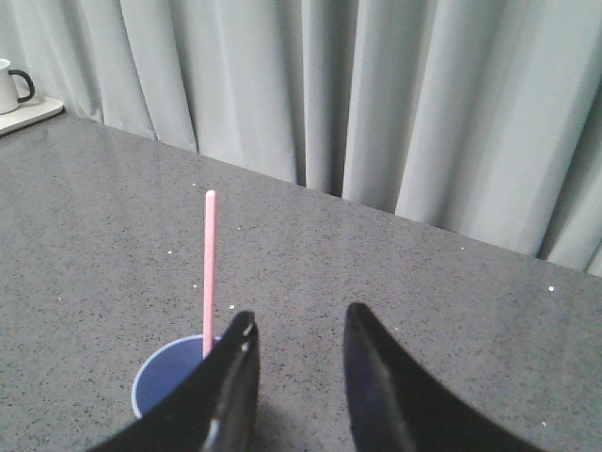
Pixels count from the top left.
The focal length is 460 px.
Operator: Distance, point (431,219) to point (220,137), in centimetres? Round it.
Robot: 36
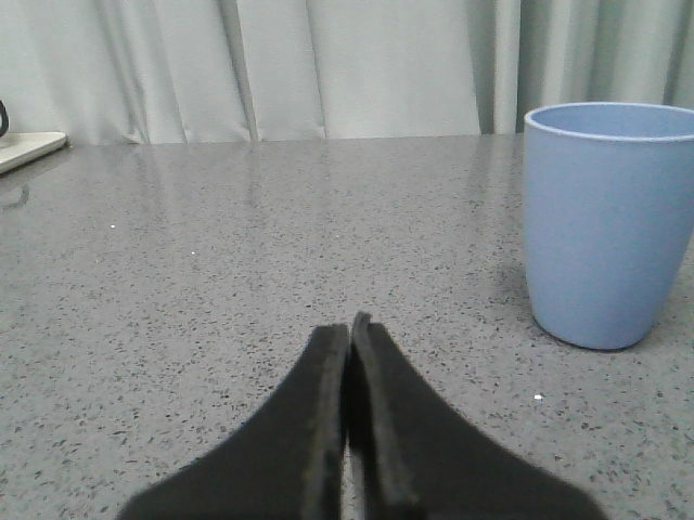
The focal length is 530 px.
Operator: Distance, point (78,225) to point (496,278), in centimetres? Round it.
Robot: 34
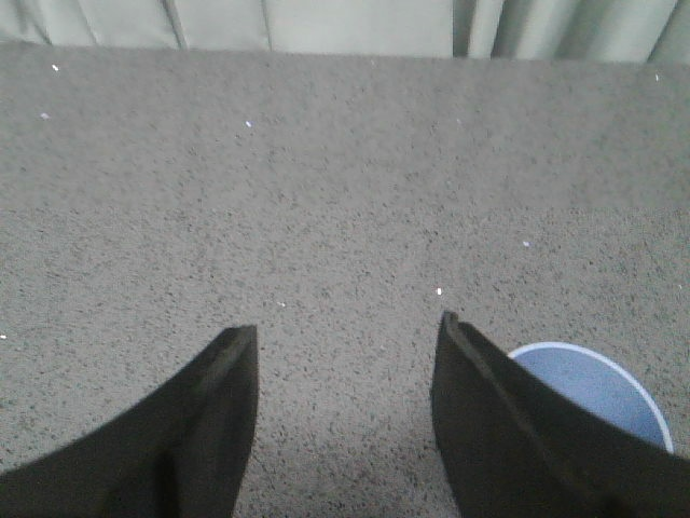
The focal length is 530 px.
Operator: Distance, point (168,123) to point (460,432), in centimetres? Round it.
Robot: 45
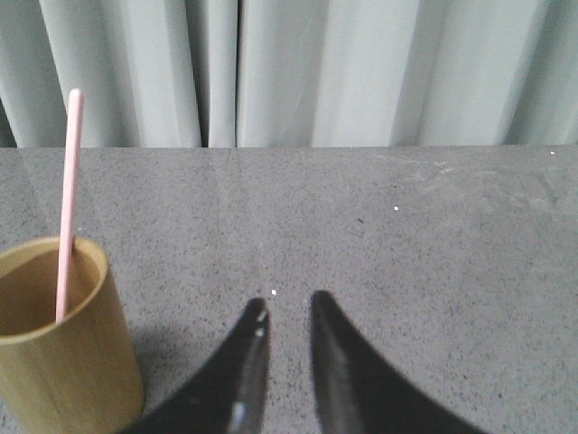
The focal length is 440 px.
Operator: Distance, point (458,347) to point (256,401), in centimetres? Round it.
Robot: 34
